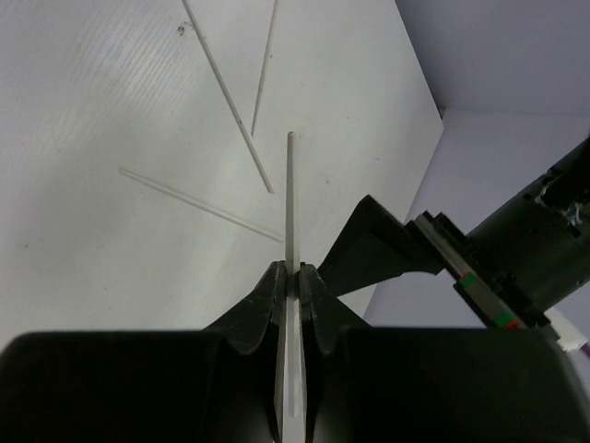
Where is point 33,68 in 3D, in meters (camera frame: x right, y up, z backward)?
(-0.174, 0.102, -0.242)

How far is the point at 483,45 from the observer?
59.0cm

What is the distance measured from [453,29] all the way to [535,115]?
246 mm

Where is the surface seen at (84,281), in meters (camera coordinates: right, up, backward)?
(-0.173, -0.051, -0.300)

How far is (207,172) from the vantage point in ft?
1.197

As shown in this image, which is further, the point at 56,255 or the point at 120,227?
the point at 120,227

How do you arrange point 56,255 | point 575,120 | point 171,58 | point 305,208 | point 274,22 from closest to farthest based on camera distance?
point 56,255, point 171,58, point 274,22, point 305,208, point 575,120

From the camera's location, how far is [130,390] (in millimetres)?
30

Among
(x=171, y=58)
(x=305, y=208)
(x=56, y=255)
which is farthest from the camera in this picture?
(x=305, y=208)

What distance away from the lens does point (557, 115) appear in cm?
65.8

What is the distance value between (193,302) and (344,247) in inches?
9.12

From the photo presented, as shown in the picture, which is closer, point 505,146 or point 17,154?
point 17,154

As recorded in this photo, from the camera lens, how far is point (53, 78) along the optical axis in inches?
9.89

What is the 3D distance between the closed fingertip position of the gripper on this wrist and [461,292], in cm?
8.1

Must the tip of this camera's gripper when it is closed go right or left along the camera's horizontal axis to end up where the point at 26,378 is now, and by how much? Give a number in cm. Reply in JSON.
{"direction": "left", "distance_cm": 2.3}

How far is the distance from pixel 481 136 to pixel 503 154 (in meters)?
0.062

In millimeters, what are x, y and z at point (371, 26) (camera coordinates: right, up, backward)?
(111, 270, -504)

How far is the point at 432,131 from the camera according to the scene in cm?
73.7

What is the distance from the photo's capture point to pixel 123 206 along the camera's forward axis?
0.310 meters

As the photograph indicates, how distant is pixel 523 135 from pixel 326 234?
445 mm

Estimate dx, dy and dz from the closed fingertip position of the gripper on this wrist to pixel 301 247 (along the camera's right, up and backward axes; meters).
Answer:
(0.014, -0.018, -0.358)

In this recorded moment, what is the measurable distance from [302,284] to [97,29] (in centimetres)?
26.3

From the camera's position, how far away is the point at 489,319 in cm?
15.6

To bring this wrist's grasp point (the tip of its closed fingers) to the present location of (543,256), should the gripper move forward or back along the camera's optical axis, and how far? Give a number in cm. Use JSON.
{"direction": "forward", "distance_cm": 2.2}

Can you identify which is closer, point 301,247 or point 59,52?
point 59,52

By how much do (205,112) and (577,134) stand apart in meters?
0.650

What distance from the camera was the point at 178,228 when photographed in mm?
355
